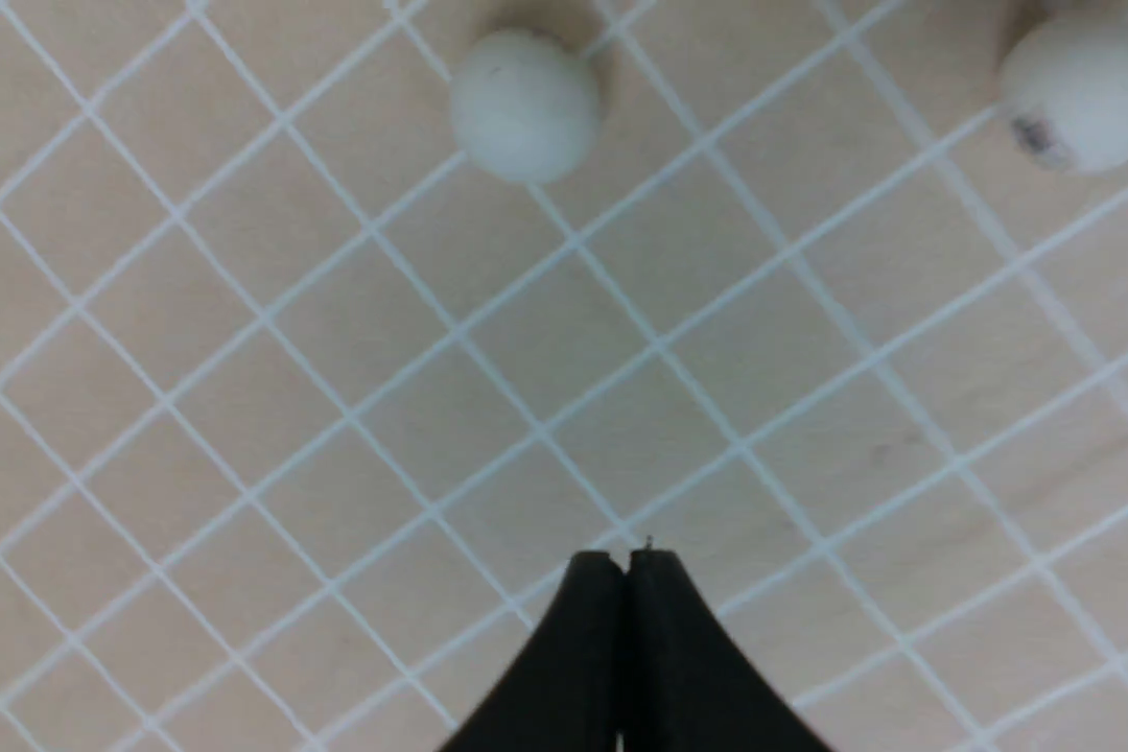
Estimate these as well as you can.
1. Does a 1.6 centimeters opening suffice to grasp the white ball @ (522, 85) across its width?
no
